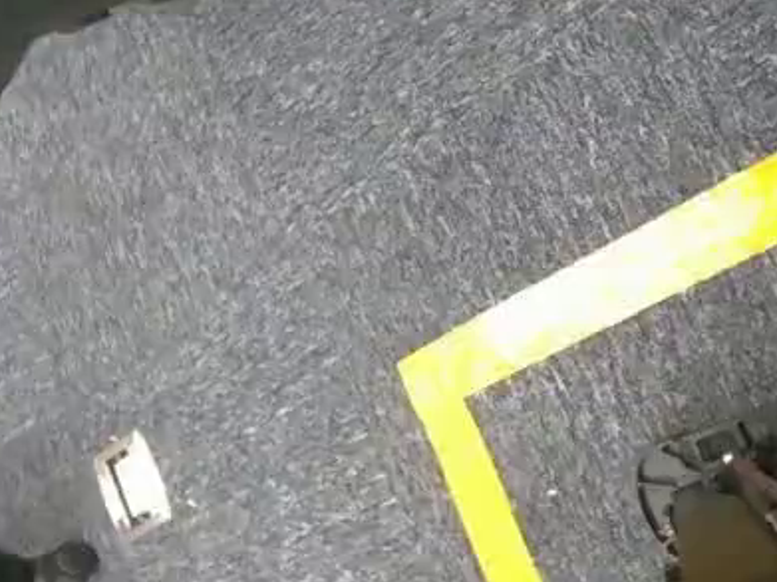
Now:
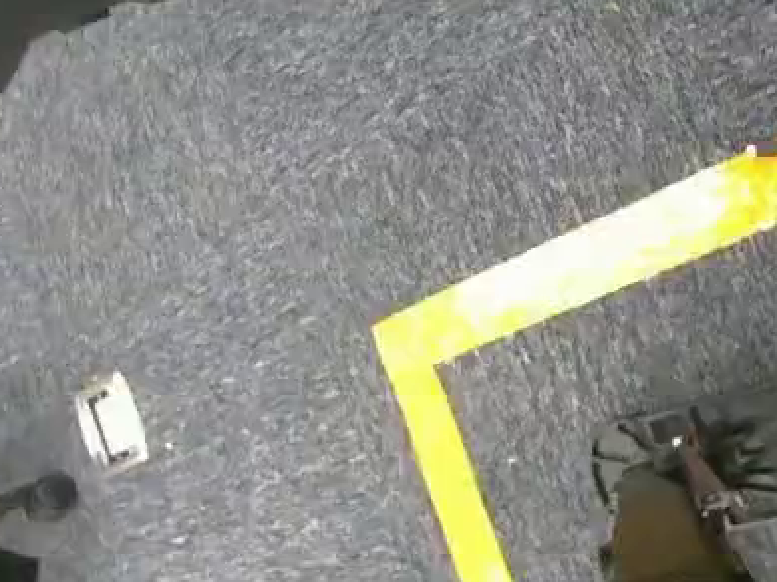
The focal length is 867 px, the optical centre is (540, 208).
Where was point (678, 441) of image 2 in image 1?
[730, 457]
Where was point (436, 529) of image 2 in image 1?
[475, 572]
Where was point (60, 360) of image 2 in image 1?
[76, 422]
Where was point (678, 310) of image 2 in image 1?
[717, 322]
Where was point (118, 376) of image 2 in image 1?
[136, 434]
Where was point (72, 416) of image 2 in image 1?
[91, 479]
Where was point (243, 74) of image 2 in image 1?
[253, 114]
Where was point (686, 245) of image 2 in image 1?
[722, 253]
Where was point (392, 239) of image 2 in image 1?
[414, 270]
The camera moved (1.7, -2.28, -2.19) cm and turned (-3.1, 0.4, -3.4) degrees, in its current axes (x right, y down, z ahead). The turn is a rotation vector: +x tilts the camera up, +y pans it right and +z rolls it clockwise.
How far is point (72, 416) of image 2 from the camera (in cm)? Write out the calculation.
Same point in image 1: (91, 479)
Lens distortion: small
Corrected for the turn = (91, 479) rotated by (3.1, -0.4, 3.4) degrees = (76, 402)
Parallax in y = 402 − 416 = -14 px
Pixels from centre = 402 − 208 = 194 px
Depth = (focal length × move down − pixels from centre × move ahead) / parallax = (867 × (-2.28) − 194 × (-2.19)) / (-14) = (-1976.76 − (-424.86)) / (-14) = -1551.9 / (-14) = 110.9 cm
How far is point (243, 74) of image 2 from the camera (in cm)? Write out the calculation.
Same point in image 1: (253, 114)
Lens distortion: small
Corrected for the turn = (253, 114) rotated by (3.1, -0.4, 3.4) degrees = (252, 49)
Parallax in y = 49 − 74 = -25 px
Pixels from centre = 49 − 208 = -159 px
Depth = (focal length × move down − pixels from centre × move ahead) / parallax = (867 × (-2.28) − (-159) × (-2.19)) / (-25) = (-1976.76 − 348.21) / (-25) = -2324.97 / (-25) = 93.0 cm
